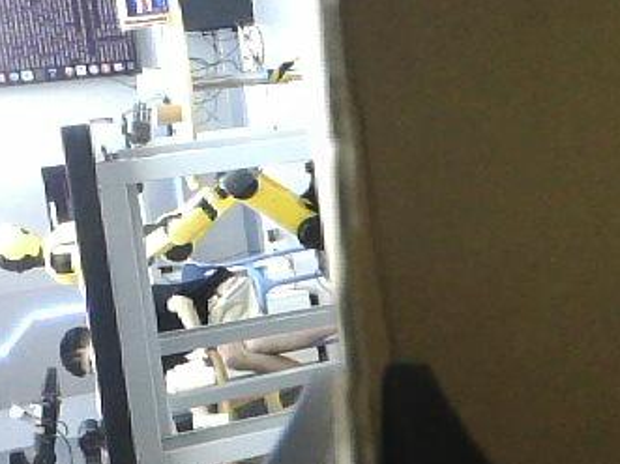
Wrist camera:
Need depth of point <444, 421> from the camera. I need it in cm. That's 10 centimeters.
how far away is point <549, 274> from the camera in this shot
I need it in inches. I'd estimate 6 inches.
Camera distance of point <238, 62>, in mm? The depth is 4752 millimeters.
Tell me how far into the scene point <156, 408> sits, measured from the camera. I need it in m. It's about 1.84 meters away.
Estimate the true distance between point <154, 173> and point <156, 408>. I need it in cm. 46 centimeters
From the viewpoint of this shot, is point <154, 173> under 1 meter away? No.
